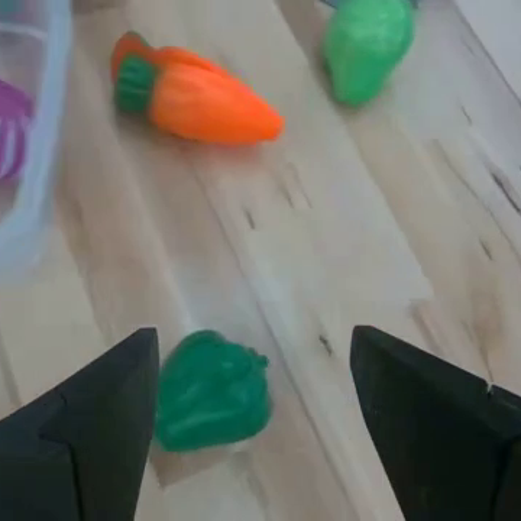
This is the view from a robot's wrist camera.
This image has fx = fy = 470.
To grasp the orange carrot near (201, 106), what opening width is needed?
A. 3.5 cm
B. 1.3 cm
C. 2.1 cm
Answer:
A
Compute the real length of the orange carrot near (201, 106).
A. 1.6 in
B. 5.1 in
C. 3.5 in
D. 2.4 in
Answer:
C
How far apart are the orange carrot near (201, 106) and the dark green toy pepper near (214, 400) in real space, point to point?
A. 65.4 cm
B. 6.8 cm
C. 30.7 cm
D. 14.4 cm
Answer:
D
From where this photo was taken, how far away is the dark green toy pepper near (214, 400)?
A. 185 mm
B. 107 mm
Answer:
A
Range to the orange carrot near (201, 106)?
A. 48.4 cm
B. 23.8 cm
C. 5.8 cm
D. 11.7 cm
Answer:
B
